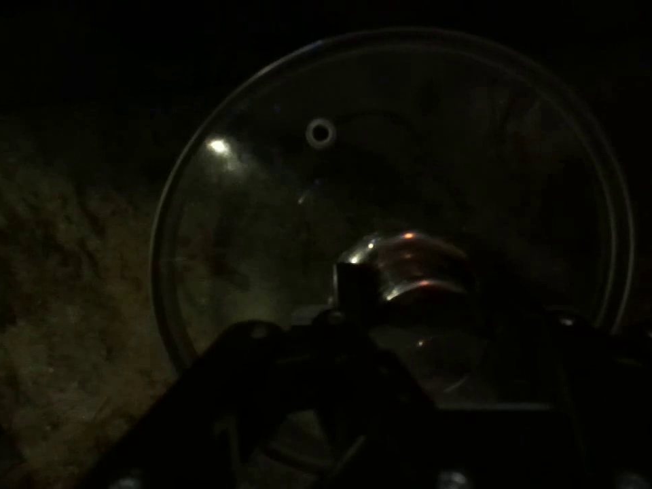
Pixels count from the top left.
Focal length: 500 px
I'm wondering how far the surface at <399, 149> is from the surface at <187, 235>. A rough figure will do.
9 centimeters
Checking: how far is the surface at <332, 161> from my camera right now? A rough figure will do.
20 centimeters
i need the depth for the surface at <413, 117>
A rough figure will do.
20 centimeters
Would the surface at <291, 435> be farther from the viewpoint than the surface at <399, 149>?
yep
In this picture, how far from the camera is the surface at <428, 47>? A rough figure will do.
19 centimeters
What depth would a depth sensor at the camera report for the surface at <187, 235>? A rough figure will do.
21 centimeters
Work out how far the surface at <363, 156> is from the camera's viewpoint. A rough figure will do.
20 centimeters
